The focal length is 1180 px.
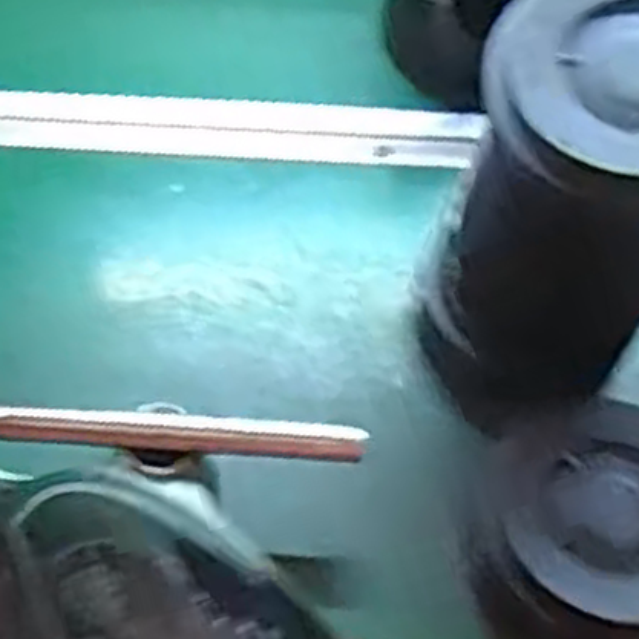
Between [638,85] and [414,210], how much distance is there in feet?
0.795

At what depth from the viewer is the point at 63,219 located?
2.350 ft

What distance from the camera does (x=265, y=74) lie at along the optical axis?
856 mm

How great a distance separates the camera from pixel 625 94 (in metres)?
0.499

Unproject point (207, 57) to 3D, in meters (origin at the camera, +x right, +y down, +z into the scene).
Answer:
(-0.084, -0.196, 0.873)

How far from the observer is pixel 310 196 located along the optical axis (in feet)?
2.421

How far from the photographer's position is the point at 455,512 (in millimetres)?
628

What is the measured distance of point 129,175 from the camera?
73.6 cm

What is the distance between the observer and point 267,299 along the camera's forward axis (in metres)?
0.698

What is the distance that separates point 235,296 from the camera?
697 mm

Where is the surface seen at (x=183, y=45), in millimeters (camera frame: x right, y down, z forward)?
(-103, -208, 885)

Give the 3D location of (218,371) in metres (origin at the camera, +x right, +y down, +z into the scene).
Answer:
(-0.058, 0.030, 0.677)

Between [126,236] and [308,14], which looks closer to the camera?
[126,236]

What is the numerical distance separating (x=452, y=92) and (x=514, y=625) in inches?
14.45

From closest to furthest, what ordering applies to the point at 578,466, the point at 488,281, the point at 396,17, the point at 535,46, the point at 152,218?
the point at 535,46 → the point at 578,466 → the point at 488,281 → the point at 152,218 → the point at 396,17

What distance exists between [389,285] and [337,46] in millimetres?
218

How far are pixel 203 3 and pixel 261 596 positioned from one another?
0.623 m

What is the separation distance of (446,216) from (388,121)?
0.252ft

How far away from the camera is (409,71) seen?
0.820m

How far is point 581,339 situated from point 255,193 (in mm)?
224

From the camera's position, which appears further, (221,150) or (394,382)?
(221,150)

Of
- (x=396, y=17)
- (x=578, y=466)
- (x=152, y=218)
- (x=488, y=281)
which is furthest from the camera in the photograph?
(x=396, y=17)

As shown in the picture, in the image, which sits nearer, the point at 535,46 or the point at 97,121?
the point at 535,46
